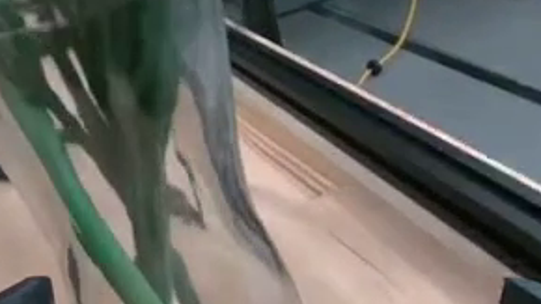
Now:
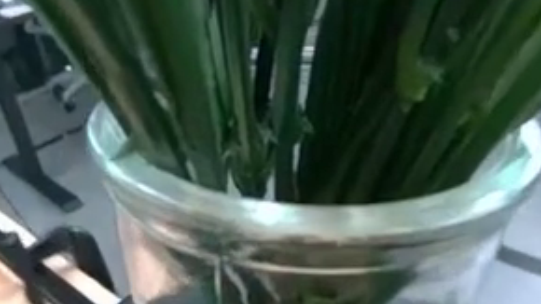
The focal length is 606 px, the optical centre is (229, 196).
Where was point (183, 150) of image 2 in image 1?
moved
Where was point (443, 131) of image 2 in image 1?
moved
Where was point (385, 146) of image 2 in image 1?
moved
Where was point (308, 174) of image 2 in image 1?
moved
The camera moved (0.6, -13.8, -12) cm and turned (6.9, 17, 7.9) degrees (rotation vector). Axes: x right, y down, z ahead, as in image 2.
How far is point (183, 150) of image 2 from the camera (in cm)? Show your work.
Same point in image 1: it moved, so can't triangulate
Depth by eye ~ 6.3 cm
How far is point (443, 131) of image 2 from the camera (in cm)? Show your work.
Same point in image 1: it moved, so can't triangulate
Depth by eye ~ 6.1 cm
